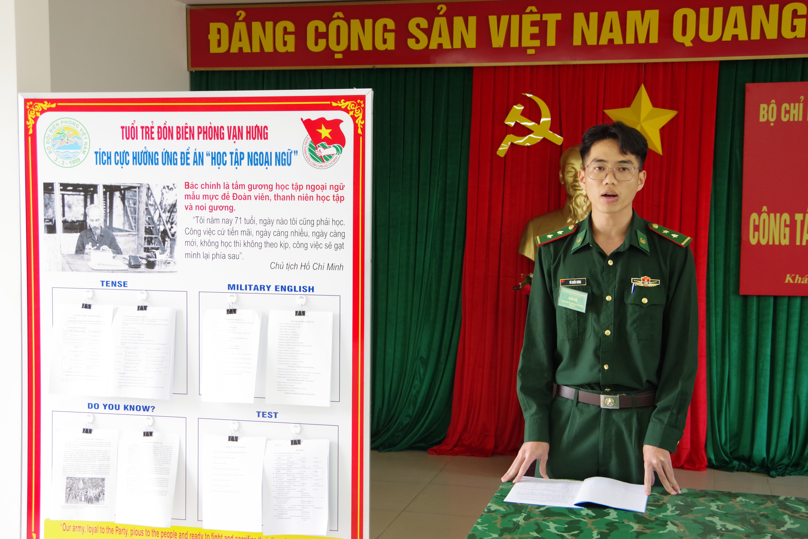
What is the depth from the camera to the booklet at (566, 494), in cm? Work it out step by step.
Edge pixels: (512, 487), (647, 496)
Real span across the view ≈ 36.6 cm
Span in the image = √((647 - 512)² + (496 - 487)²) = 135 px
Focal length ≈ 1210 px
Distance from the camera = focal length × real span / span in the image = 1210 × 36.6 / 135 = 328.0 cm
